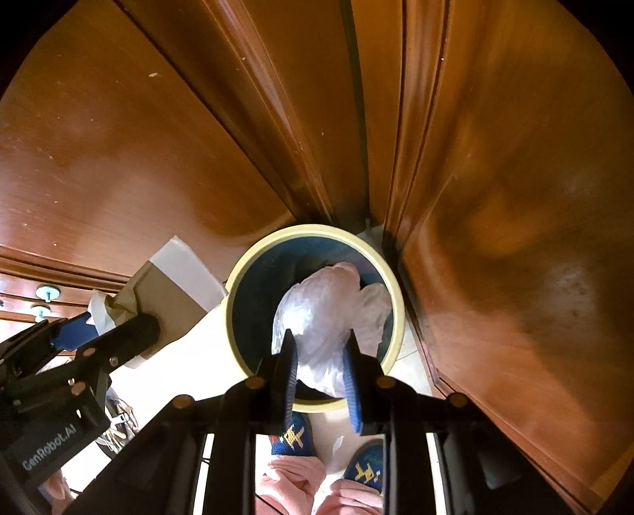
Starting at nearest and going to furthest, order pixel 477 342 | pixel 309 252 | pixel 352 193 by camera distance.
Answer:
1. pixel 477 342
2. pixel 352 193
3. pixel 309 252

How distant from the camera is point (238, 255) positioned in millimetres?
341

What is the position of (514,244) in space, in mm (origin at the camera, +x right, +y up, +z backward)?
(85, 12, -79)

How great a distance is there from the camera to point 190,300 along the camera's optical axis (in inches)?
4.57

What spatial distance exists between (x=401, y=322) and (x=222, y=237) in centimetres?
23.4

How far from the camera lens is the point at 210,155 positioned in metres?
0.152

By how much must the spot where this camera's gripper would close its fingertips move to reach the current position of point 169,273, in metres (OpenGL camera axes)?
(-0.077, 0.036, 0.021)

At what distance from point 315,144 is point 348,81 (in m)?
0.066

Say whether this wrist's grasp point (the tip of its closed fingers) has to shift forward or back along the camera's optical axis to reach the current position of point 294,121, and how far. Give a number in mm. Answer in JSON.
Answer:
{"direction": "forward", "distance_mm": 24}

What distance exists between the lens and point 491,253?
0.331ft

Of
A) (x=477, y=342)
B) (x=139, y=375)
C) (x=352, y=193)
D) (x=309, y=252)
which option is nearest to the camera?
(x=477, y=342)

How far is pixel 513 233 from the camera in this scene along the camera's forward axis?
7.7 centimetres

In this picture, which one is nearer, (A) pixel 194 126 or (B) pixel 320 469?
(A) pixel 194 126

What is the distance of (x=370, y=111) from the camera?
0.154 metres

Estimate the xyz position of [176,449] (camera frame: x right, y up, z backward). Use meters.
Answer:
(-0.038, -0.048, -0.044)

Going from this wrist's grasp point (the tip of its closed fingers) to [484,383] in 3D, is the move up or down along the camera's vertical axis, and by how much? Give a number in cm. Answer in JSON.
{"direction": "down", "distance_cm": 5.7}

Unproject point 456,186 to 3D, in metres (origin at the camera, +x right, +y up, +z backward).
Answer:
(0.075, 0.046, -0.109)

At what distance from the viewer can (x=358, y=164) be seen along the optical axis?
240mm

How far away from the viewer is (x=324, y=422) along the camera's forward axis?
19.06 inches

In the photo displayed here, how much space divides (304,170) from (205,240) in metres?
0.139

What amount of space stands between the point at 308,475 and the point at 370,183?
54.9 centimetres

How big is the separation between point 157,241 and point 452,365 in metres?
0.351

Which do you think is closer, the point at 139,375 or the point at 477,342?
the point at 477,342

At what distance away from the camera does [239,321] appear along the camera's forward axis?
13.29 inches

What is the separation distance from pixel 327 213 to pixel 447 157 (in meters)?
0.234

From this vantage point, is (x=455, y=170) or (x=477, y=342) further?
(x=477, y=342)

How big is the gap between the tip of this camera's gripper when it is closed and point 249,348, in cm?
25.1
